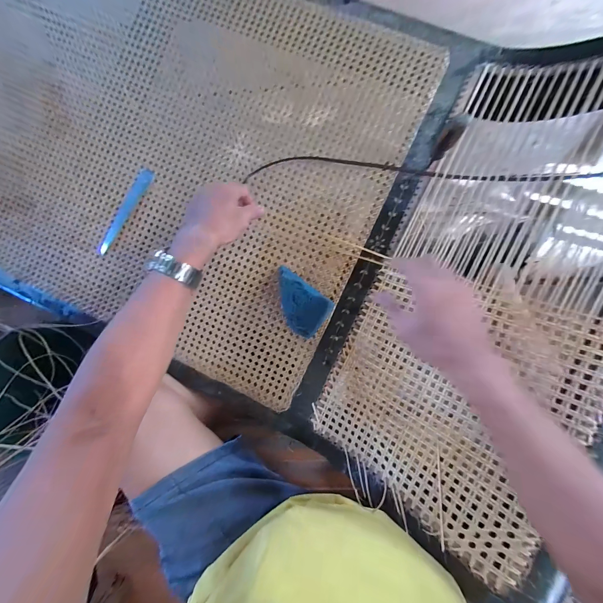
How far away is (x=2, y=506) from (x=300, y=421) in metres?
0.356

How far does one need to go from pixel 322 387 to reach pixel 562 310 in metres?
0.348

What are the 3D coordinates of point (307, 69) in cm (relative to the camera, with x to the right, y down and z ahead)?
(1.1, -41.3, 45.7)

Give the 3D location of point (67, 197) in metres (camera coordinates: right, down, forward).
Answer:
(-0.455, -0.203, 0.500)

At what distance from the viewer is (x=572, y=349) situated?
0.304m

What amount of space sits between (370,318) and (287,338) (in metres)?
0.150

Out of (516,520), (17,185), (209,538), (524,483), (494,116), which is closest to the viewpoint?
(524,483)

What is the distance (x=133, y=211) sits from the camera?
49.0cm

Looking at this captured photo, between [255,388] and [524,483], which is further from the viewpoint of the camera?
[255,388]

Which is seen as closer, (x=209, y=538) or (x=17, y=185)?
(x=209, y=538)

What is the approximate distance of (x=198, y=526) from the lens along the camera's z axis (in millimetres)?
361

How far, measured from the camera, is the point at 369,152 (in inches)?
17.62

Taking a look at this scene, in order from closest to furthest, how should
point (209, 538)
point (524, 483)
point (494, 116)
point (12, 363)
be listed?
point (524, 483), point (209, 538), point (494, 116), point (12, 363)

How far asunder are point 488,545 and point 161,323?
46.5 cm

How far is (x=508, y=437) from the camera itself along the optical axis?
10.15 inches

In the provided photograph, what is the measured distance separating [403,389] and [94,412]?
38.7 centimetres

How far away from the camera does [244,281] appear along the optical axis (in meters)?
0.469

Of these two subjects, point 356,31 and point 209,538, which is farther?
point 356,31

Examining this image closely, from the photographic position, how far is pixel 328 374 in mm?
455

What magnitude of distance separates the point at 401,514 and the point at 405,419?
127mm

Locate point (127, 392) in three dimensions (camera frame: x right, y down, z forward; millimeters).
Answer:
(-179, 94, 265)

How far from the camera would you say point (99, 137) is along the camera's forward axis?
494mm

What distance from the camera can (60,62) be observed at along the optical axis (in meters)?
0.498
